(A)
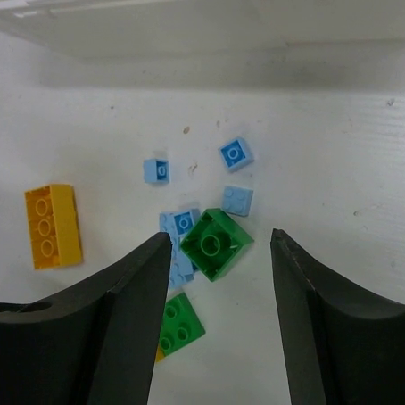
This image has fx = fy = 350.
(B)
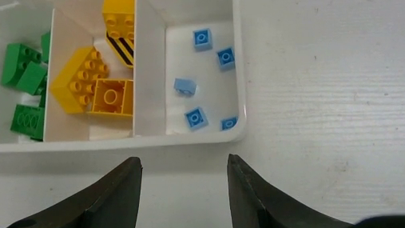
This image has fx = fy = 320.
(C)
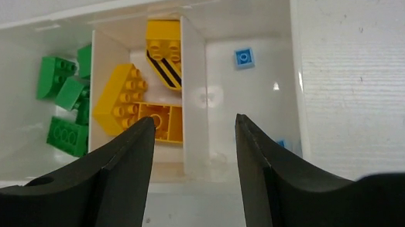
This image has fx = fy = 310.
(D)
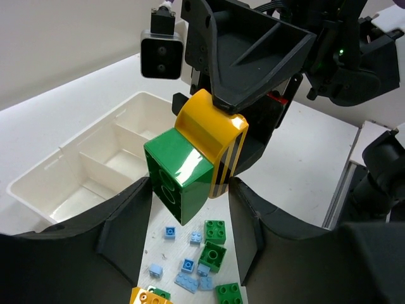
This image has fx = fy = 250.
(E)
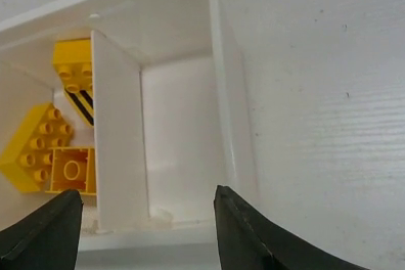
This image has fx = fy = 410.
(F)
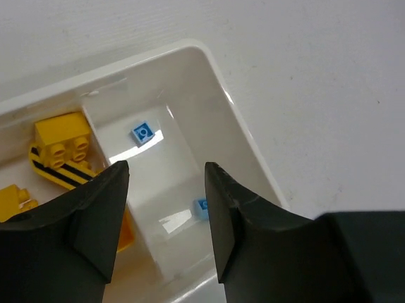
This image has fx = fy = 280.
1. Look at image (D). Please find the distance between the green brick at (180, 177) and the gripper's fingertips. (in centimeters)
roughly 4.2cm
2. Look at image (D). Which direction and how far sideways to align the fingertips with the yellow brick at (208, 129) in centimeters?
0.8cm right, more or less.
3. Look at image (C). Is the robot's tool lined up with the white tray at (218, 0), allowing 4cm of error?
Yes
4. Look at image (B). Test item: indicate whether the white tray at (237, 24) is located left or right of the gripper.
My answer: right.
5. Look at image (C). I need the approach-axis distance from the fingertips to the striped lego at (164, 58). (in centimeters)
The striped lego at (164, 58) is 11.6cm ahead.
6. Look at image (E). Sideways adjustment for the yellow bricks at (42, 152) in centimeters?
8.0cm left.
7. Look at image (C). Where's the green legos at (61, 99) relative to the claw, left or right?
Left, that's it.
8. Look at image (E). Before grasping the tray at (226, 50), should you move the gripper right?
Yes
